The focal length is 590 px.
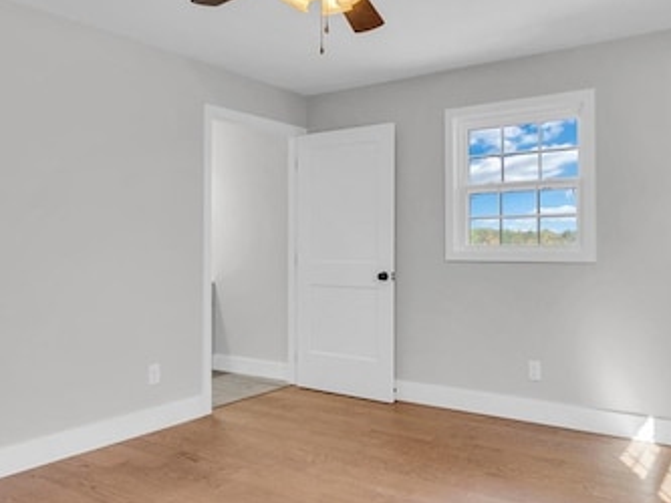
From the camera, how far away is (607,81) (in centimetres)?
362

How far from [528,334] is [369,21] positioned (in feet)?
7.87

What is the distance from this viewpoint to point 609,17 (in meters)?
3.24

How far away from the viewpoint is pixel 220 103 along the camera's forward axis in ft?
14.2

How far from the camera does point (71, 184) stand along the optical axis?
347cm

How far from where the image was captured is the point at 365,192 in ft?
15.2

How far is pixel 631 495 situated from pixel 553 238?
67.1 inches

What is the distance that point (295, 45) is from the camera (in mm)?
3786

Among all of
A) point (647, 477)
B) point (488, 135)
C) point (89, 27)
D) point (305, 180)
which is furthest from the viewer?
point (305, 180)

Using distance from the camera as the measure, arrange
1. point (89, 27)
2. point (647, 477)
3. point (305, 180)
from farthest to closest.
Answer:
point (305, 180), point (89, 27), point (647, 477)

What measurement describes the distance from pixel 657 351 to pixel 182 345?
9.92 ft

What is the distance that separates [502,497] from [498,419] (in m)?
1.28

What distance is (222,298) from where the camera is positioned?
18.6 feet

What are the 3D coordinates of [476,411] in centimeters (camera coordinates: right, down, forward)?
(101, 114, 415)

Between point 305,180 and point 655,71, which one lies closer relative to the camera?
point 655,71

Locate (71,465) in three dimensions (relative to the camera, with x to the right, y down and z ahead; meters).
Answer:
(-1.42, 1.17, 3.31)

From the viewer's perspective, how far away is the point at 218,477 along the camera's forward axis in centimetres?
311

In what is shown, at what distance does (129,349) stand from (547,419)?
2723mm

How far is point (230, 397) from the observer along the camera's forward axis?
15.4 ft

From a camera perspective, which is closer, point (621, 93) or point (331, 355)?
point (621, 93)

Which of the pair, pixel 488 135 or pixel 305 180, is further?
pixel 305 180

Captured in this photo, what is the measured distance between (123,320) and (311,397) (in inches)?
64.2

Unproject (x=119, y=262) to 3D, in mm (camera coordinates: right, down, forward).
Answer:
(-1306, 68, 3704)
